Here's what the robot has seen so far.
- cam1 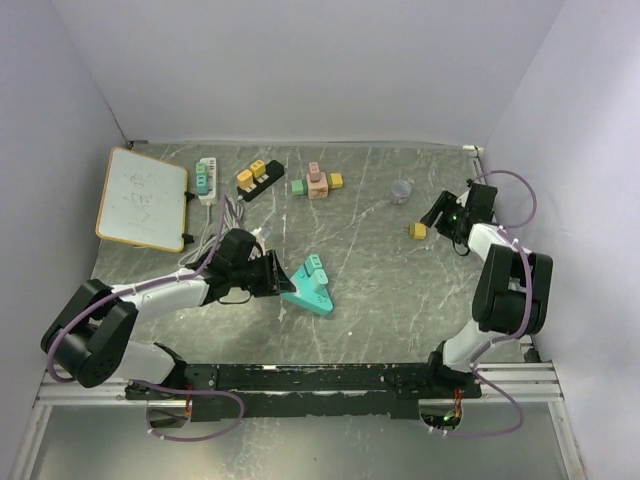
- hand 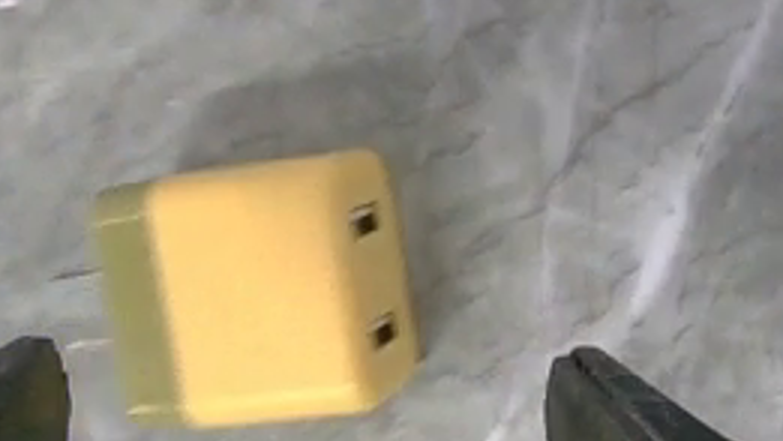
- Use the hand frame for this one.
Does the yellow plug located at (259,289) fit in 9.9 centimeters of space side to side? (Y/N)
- Y
